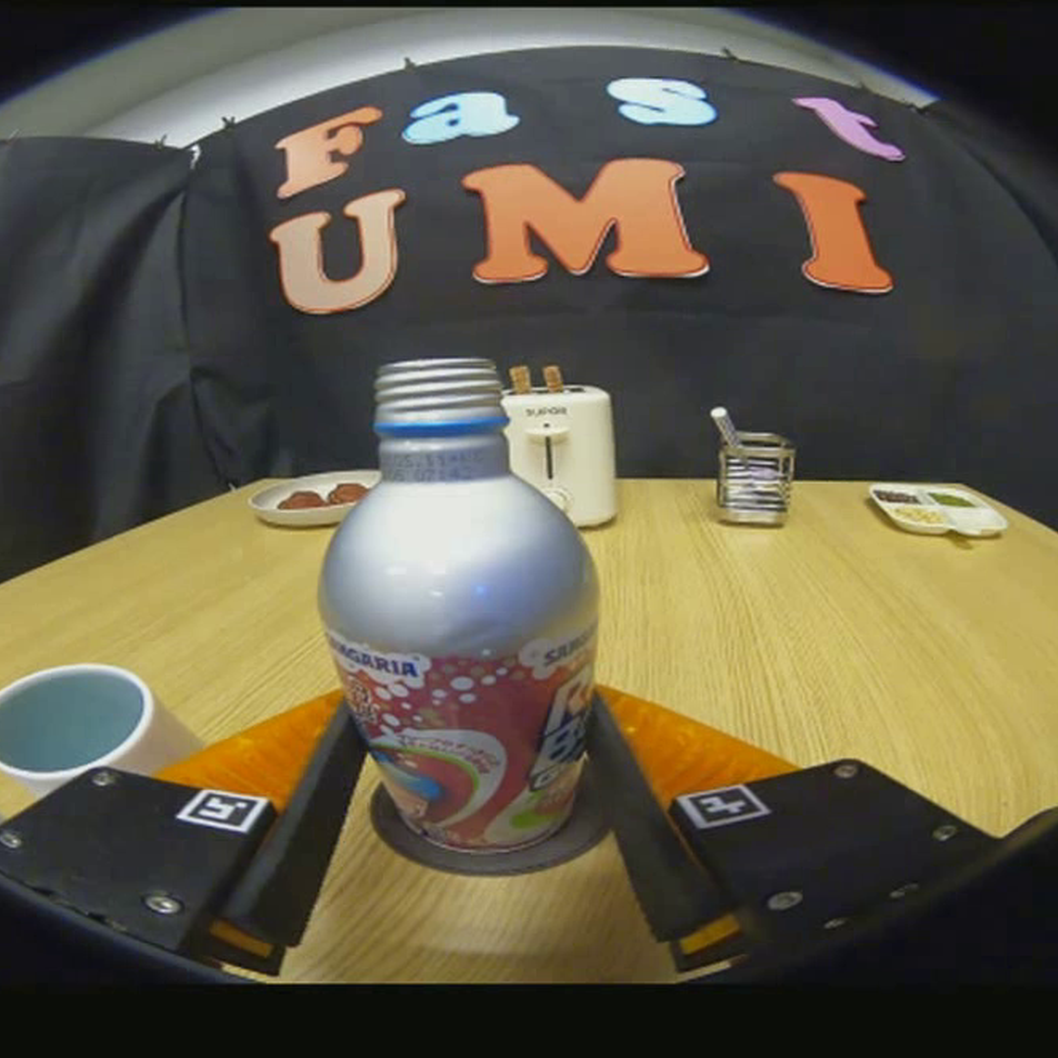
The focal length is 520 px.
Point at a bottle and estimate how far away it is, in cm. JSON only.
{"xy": [458, 624], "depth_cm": 9.9}
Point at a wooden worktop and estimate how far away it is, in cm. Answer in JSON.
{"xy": [860, 640], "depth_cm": 25.4}
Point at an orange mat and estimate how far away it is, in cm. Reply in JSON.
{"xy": [701, 752], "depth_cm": 9.8}
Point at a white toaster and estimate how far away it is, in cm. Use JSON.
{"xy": [565, 452], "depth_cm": 55.5}
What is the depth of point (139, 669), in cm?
30.8
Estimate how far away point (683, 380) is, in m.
0.755
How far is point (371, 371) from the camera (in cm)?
97.5
